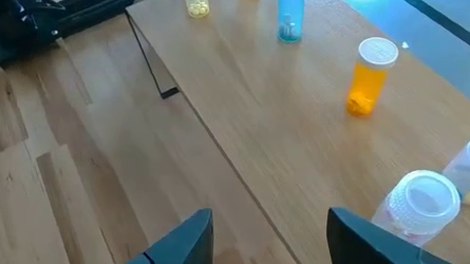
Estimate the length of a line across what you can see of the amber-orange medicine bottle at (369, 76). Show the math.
Physical size ≈ 2.2 cm
Edge pixels: (353, 73), (384, 80)
Apparent size = √((384 - 353)² + (80 - 73)²) = 32 px
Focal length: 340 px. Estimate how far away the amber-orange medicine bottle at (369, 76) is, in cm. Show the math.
Distance from the camera = focal length · physical size / apparent size = 340 · 2.2 / 32 = 23.4 cm
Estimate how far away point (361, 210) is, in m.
0.24
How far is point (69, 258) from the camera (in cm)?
38.9
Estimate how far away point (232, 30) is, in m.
0.34
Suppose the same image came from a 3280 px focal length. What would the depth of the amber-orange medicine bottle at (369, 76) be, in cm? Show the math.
Distance from the camera = focal length · physical size / apparent size = 3280 · 2.2 / 32 = 225.5 cm
